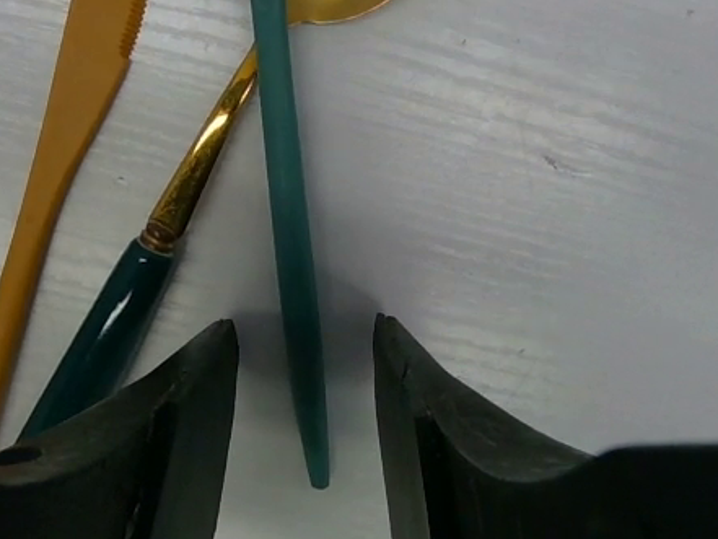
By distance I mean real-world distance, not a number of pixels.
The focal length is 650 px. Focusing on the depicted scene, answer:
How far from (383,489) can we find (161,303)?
2.93 inches

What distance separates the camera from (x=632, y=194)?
0.484 feet

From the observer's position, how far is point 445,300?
0.500ft

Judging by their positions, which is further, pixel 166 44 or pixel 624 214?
pixel 624 214

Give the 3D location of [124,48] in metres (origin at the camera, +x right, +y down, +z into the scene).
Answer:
(-0.048, -0.045, 0.128)

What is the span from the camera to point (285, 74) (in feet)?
0.423

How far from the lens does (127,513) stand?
68mm

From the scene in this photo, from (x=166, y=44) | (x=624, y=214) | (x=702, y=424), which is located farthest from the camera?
(x=702, y=424)

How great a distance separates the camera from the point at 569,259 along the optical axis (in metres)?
0.152

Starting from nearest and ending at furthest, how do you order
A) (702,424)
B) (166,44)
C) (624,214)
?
(166,44), (624,214), (702,424)

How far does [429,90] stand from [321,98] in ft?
0.075

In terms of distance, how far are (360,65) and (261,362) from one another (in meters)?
0.072

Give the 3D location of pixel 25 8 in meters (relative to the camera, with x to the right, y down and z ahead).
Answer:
(-0.067, -0.053, 0.124)

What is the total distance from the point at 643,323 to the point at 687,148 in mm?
42

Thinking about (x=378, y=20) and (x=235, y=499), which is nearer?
(x=378, y=20)

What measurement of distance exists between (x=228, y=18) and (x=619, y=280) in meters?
0.106

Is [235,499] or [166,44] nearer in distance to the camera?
[166,44]

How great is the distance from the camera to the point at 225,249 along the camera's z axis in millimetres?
144

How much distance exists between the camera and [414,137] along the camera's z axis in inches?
5.48

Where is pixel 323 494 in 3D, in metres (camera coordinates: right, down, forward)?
(-0.010, 0.058, 0.168)

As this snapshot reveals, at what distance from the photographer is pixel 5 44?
126mm

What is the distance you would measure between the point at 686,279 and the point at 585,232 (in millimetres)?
29

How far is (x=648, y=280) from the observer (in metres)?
0.155
